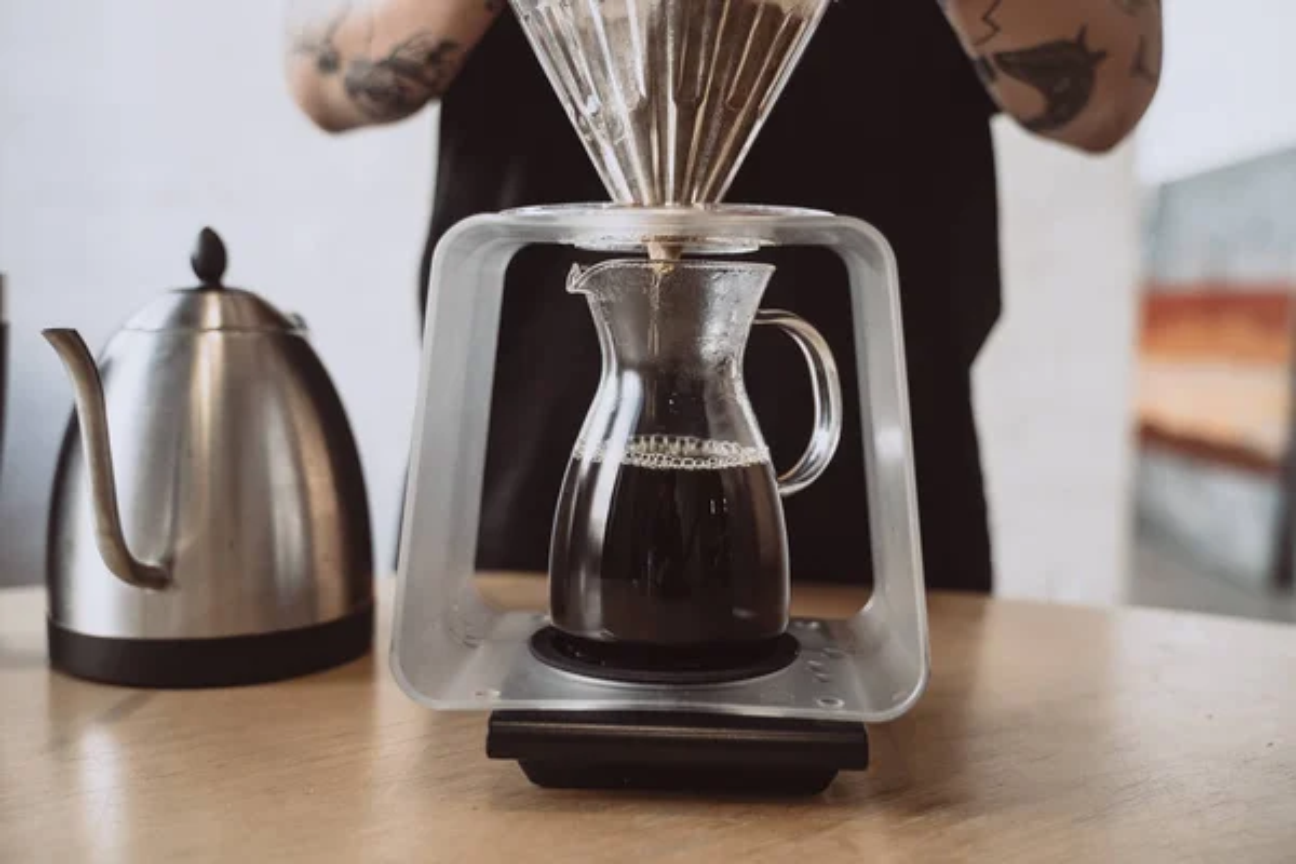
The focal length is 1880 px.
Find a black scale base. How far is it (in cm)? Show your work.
Position in the image: (672, 733)
Edges: (491, 720), (867, 746)
Span in pixels = sqrt((867 - 491)^2 + (746 - 720)^2) = 377 px
Physical span ≈ 13.5 cm
Distance = focal length * physical span / span in pixels = 1880 * 13.5 / 377 = 67.3 cm
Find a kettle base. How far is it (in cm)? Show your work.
Position in the image: (212, 655)
Edges: (52, 664), (372, 642)
Span in pixels = sqrt((372 - 52)^2 + (664 - 642)^2) = 321 px
Physical span ≈ 13.6 cm
Distance = focal length * physical span / span in pixels = 1880 * 13.6 / 321 = 79.7 cm
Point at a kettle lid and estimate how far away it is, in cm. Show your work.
Position in the image: (210, 301)
Edges: (141, 309), (299, 325)
Span in pixels = sqrt((299 - 141)^2 + (325 - 309)^2) = 159 px
Physical span ≈ 6.9 cm
Distance = focal length * physical span / span in pixels = 1880 * 6.9 / 159 = 81.6 cm
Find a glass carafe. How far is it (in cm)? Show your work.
Position in the image: (679, 471)
Edges: (662, 662), (696, 264)
Span in pixels = sqrt((696 - 662)^2 + (662 - 264)^2) = 399 px
Physical span ≈ 15.2 cm
Distance = focal length * physical span / span in pixels = 1880 * 15.2 / 399 = 71.6 cm
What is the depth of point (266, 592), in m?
0.800
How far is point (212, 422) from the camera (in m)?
0.798
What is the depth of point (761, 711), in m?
0.681
